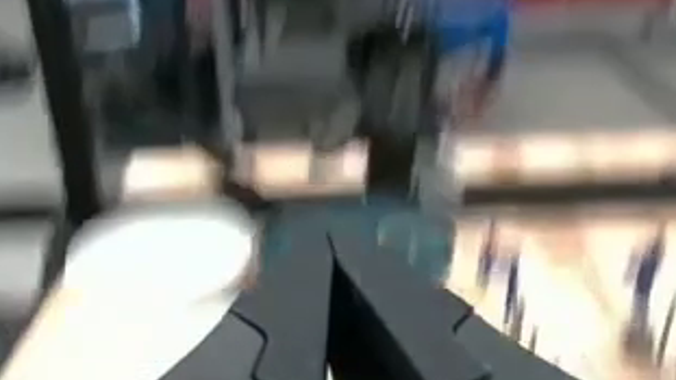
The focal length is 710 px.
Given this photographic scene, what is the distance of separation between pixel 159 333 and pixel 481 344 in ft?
1.995

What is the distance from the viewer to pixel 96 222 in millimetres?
824

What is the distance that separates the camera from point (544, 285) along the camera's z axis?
70.9 cm

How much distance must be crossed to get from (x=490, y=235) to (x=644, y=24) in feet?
10.965

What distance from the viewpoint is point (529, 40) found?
3.679 m

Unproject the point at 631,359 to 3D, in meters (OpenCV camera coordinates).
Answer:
(0.236, 0.136, 0.614)

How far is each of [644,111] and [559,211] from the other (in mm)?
2508

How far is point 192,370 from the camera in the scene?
6.3cm

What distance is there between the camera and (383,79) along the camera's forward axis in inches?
24.18

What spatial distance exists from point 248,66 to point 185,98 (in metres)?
0.306

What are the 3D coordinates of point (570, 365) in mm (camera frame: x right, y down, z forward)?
(187, 142, 611)

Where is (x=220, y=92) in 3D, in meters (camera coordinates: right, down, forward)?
(-0.493, -0.409, 2.869)

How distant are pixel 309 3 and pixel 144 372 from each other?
2564 millimetres

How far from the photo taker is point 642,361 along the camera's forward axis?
614 mm

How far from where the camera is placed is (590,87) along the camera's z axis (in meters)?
3.382

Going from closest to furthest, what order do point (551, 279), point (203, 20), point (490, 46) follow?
point (490, 46)
point (551, 279)
point (203, 20)

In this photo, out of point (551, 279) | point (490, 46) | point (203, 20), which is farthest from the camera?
point (203, 20)

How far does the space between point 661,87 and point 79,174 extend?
10.230 feet

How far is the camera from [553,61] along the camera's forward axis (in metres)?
3.727

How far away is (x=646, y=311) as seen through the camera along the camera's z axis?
66.4 cm

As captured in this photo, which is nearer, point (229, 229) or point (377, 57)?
point (377, 57)

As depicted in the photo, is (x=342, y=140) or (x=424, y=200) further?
(x=424, y=200)

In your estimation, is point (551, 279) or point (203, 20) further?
point (203, 20)
